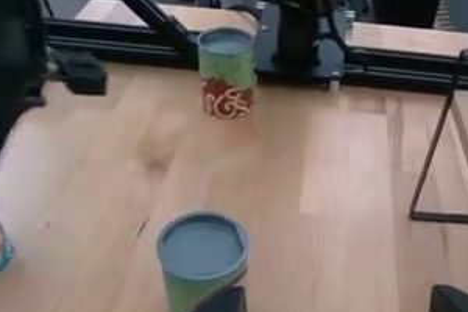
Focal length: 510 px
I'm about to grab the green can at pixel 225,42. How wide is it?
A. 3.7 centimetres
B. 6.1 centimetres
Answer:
B
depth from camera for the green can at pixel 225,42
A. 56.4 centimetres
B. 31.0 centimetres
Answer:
A
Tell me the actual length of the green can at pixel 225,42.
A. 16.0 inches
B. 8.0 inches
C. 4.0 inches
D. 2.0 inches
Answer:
C
